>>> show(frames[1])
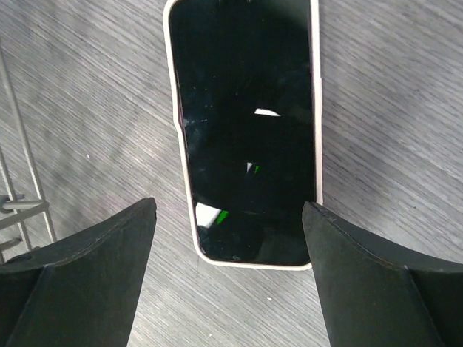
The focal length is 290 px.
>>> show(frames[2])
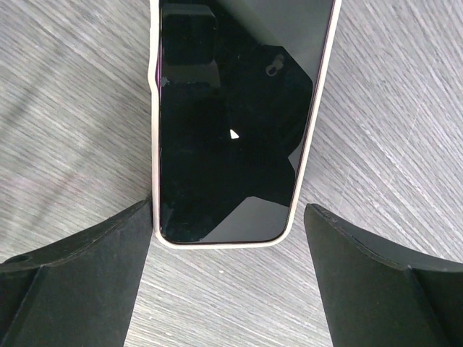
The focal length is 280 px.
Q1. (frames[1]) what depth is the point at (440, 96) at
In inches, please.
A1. 5.1 inches.

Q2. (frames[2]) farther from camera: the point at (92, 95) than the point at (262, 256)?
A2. No.

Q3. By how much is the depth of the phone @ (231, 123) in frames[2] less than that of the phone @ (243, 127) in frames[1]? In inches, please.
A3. 0.8 inches.

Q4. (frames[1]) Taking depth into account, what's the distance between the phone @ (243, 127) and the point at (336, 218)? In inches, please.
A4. 2.6 inches.

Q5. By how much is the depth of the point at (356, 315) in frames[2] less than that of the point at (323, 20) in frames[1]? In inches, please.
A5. 1.9 inches.

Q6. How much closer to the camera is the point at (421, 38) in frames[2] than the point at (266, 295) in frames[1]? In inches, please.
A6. 1.8 inches.

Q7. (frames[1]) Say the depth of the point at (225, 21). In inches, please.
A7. 5.5 inches.

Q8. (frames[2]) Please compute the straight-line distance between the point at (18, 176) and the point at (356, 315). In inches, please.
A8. 6.0 inches.

